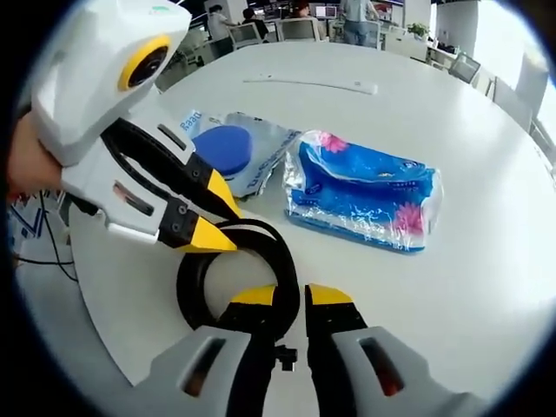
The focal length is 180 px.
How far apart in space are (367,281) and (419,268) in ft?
0.168

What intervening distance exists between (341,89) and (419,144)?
0.599 feet

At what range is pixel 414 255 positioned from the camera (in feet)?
0.416

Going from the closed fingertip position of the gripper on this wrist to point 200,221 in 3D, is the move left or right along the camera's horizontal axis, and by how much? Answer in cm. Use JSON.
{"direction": "left", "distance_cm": 6.7}

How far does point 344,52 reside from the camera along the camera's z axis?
478 millimetres

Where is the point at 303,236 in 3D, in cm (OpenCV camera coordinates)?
(1.3, 2.9, 15.2)

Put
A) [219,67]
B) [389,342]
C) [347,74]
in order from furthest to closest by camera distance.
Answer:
[219,67]
[347,74]
[389,342]

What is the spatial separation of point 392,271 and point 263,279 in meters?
0.105

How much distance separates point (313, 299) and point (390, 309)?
3.14 inches

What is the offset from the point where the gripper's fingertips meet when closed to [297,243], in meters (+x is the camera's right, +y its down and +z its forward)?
(-0.004, -0.021, 0.022)

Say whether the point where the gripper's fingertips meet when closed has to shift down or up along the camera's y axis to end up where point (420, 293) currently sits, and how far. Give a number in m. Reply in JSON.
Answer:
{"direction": "down", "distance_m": 0.021}

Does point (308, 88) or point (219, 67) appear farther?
point (219, 67)

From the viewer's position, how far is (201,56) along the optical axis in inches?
103.81

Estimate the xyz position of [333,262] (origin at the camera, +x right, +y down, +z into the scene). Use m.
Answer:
(0.036, 0.048, 0.137)

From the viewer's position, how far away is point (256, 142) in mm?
211

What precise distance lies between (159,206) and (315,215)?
118mm

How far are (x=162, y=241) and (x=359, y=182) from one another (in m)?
0.152

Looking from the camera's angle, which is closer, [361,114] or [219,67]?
[361,114]

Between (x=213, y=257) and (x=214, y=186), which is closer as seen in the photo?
(x=214, y=186)

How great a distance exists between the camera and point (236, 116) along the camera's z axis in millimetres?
242

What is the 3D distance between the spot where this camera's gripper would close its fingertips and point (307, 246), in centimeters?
2.8

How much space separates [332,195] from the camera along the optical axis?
0.517ft

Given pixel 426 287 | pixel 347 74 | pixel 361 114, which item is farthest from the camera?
pixel 347 74

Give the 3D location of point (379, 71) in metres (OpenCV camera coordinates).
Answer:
(0.241, -0.346, 0.348)

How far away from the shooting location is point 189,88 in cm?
44.0

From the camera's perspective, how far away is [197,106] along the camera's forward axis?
1.089 ft

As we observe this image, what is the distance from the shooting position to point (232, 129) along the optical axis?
0.749ft
